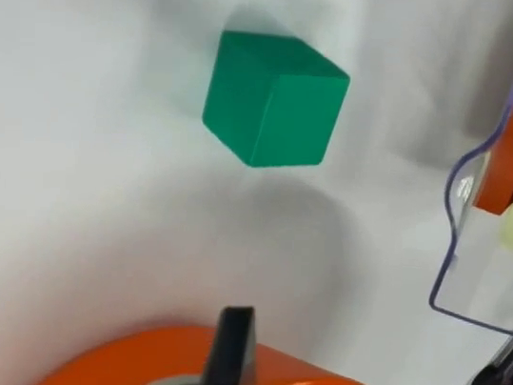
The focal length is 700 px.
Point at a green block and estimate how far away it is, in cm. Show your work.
Position in the image: (281, 104)
Edges: (207, 86), (337, 117)
Apparent size = √((337 − 207)² + (117 − 86)²) = 134 px
True size ≈ 4.0 cm
Distance = focal length × true size / apparent size = 700 × 4.0 / 134 = 20.9 cm
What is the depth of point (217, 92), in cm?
21.0
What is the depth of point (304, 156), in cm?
21.3
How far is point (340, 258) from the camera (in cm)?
31.1
